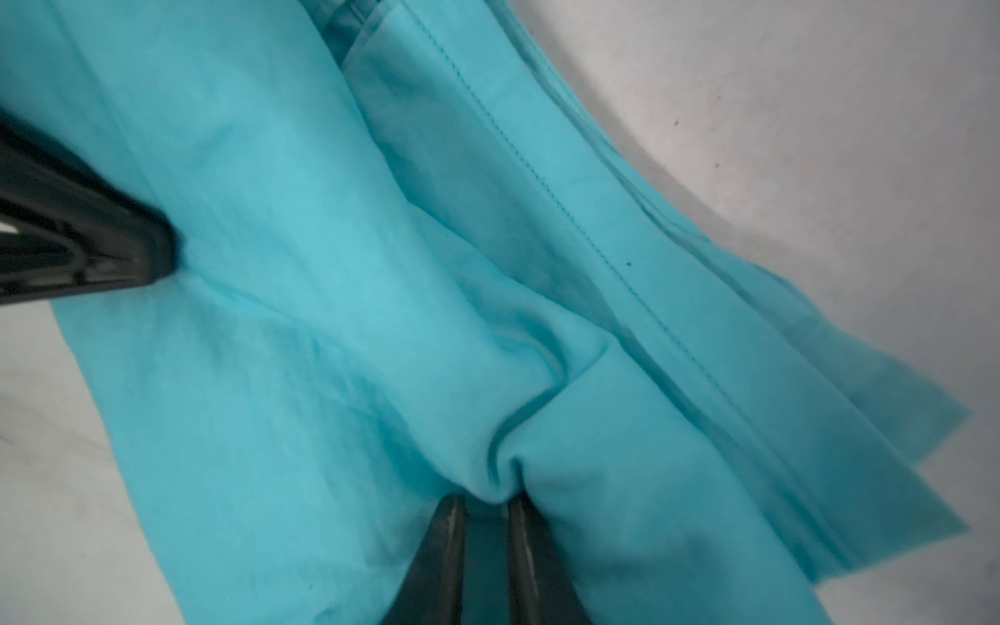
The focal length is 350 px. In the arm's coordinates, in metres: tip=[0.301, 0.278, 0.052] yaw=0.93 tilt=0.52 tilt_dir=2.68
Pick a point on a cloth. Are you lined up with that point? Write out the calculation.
Cloth: pixel (533, 307)
Where the gripper would land: (493, 504)
Error right in the picture ≈ 0.011 m
Error up in the picture ≈ 0.052 m
Picture right, in the arm's axes = (cos(yaw), sin(yaw)) = (cos(0.93), sin(0.93)) = (0.598, 0.802)
Picture up, in the arm's axes = (-sin(yaw), cos(yaw)) = (-0.802, 0.598)
Move = error right · picture right + error up · picture up = 0.011 · (0.598, 0.802) + 0.052 · (-0.802, 0.598) = (-0.035, 0.040) m
Goal = tip + move = (0.301, 0.278) + (-0.035, 0.040) = (0.266, 0.318) m
Length of the move = √((-0.035)² + 0.040²) = 0.053 m
Lined up (within 0.02 m)? 0.053 ≥ 0.02, so no
